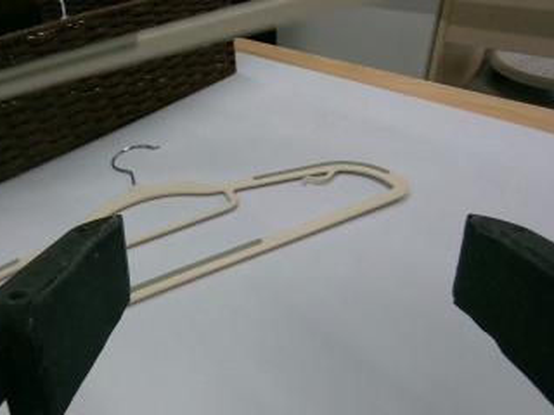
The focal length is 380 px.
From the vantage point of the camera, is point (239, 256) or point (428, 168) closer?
point (239, 256)

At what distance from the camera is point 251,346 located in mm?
221

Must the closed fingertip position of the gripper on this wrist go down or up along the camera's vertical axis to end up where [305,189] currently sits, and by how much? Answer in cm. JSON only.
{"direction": "up", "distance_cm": 2.2}

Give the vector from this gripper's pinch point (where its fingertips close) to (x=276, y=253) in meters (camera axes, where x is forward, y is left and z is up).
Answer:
(0.162, 0.004, -0.027)

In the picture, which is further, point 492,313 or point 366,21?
point 366,21

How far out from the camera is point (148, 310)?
0.243 metres

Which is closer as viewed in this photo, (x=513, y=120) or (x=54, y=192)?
(x=54, y=192)

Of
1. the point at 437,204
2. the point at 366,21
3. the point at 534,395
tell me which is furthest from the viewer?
the point at 366,21

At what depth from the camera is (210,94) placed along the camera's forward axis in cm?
48.6

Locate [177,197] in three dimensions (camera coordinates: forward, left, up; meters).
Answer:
(0.330, 0.089, 0.008)

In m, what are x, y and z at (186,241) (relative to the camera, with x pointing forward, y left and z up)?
(0.290, 0.071, -0.026)

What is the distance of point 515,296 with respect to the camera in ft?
0.267

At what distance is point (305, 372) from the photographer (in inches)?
8.19

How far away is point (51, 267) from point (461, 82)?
192.4cm

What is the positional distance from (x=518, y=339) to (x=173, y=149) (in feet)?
1.179

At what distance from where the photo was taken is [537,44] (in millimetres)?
1212

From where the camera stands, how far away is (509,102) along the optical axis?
459 millimetres

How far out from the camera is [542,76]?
155.0cm

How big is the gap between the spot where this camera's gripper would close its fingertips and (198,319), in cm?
14.9

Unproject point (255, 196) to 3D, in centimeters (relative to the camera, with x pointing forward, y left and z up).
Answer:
(32.7, 1.9, 1.0)

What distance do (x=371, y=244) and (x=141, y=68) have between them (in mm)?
323

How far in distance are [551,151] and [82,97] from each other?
45.7 cm

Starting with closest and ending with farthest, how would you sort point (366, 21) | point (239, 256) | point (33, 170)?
point (239, 256) < point (33, 170) < point (366, 21)

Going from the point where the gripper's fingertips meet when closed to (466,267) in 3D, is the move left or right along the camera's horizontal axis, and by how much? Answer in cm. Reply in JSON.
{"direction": "right", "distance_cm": 4.4}

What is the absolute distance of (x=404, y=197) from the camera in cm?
31.3

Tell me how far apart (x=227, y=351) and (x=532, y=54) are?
4.720 ft

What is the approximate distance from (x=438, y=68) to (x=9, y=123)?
1454 mm
